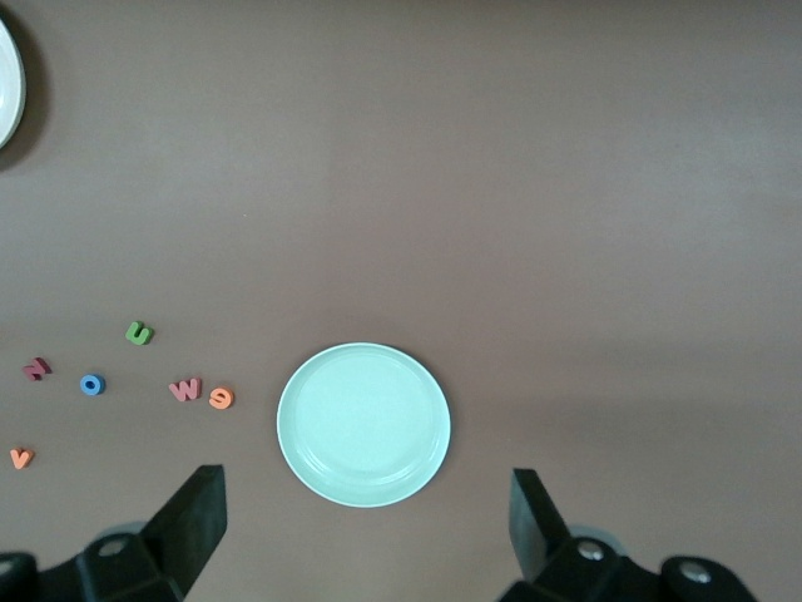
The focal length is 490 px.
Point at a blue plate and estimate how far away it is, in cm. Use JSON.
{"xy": [364, 425], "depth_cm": 57.0}
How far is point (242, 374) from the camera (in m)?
0.574
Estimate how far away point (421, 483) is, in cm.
55.8
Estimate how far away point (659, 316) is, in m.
0.542
